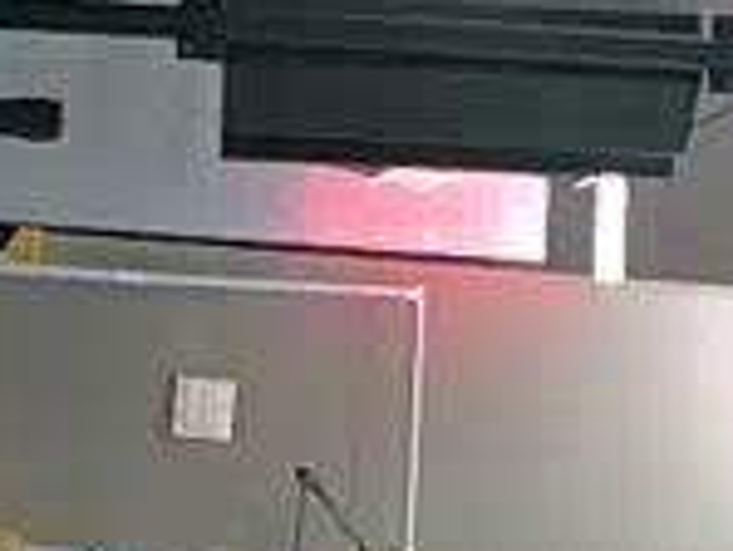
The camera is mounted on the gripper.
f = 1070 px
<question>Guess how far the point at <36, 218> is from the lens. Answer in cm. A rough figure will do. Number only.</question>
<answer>229</answer>
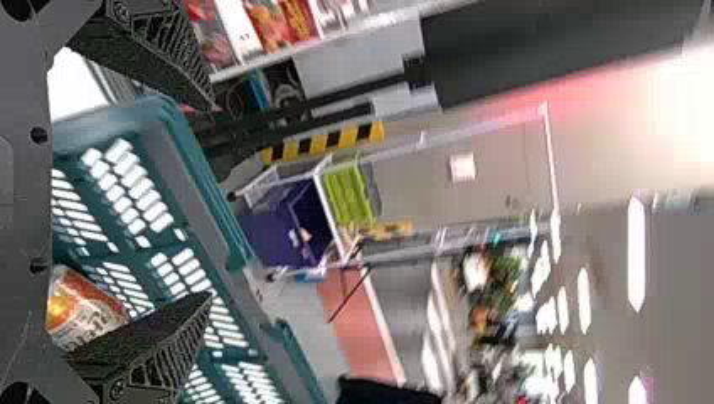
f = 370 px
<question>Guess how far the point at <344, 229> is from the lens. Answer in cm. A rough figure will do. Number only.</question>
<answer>206</answer>
